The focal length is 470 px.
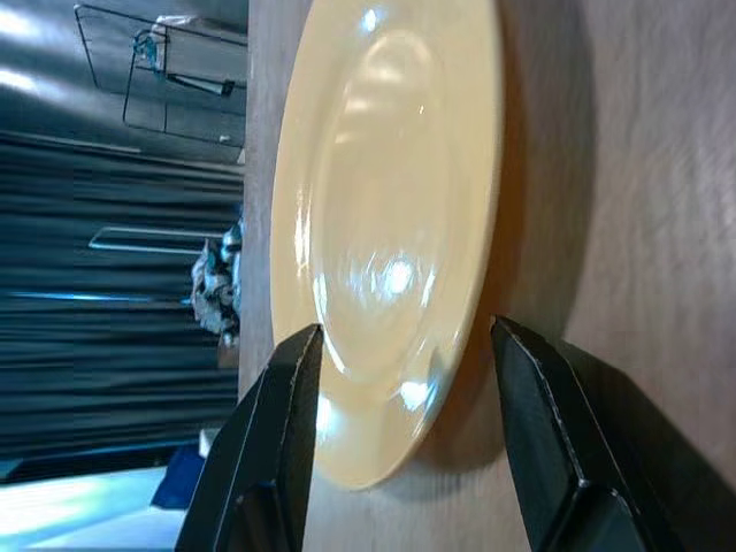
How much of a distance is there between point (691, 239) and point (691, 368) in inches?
0.79

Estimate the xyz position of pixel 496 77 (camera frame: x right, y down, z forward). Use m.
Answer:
(0.025, -0.040, 0.094)

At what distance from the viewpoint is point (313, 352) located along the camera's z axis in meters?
0.102

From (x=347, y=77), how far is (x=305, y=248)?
0.087m

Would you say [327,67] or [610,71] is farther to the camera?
[327,67]

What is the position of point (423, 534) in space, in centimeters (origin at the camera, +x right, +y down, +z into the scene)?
(1.5, 7.6, 13.6)

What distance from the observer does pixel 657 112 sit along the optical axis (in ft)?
0.260

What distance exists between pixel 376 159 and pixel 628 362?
4.57 inches

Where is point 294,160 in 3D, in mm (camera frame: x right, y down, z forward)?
(-41, -62, 253)

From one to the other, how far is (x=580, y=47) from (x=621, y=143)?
23mm

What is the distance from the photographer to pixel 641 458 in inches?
2.98

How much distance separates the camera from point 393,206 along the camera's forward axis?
158 mm

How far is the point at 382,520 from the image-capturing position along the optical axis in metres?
0.164

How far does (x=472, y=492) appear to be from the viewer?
0.117m

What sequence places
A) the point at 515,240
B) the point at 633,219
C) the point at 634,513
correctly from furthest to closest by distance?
1. the point at 515,240
2. the point at 633,219
3. the point at 634,513

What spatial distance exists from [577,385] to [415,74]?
4.12 inches

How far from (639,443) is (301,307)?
0.182m

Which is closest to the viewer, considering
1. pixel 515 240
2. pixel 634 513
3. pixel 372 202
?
pixel 634 513

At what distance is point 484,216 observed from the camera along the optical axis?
0.094 m

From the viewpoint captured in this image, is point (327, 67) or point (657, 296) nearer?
point (657, 296)

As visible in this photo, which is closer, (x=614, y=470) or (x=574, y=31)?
(x=614, y=470)

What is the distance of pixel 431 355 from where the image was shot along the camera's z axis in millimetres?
110

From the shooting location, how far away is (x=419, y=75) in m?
0.141
